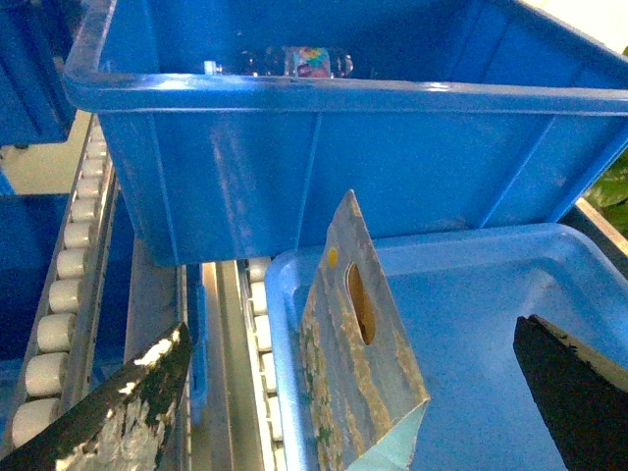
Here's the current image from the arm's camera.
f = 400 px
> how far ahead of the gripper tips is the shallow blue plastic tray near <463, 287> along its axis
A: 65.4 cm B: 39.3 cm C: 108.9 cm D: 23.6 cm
D
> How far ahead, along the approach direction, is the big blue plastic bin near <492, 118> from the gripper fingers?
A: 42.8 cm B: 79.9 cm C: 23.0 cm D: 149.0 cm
C
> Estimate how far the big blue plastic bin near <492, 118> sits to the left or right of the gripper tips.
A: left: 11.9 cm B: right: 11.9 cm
B
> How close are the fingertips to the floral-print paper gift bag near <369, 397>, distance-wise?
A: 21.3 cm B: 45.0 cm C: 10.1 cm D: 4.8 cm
C
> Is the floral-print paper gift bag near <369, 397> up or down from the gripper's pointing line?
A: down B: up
A
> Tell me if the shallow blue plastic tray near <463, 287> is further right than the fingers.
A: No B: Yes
B
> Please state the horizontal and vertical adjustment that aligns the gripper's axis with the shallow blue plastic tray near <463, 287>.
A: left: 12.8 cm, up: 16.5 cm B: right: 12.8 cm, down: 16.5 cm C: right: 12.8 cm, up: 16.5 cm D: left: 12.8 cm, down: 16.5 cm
B
